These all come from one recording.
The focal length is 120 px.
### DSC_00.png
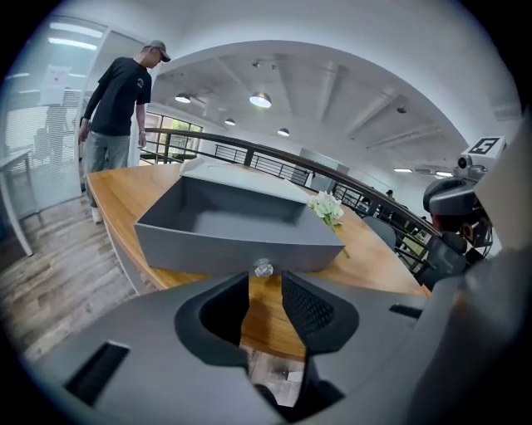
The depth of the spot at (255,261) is 13 centimetres.
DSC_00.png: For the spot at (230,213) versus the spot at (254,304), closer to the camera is the spot at (254,304).
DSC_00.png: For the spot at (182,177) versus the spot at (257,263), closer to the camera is the spot at (257,263).
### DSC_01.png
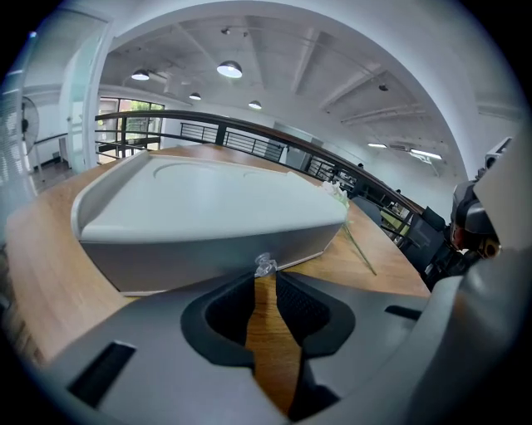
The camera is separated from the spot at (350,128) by 496 centimetres.
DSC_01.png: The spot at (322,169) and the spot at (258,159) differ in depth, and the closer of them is the spot at (258,159).
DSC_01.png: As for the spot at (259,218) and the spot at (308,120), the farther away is the spot at (308,120).
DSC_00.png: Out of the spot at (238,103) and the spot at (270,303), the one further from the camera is the spot at (238,103).
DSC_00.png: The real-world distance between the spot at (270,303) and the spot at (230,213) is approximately 17 centimetres.
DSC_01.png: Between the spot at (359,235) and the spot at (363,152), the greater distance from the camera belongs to the spot at (363,152).
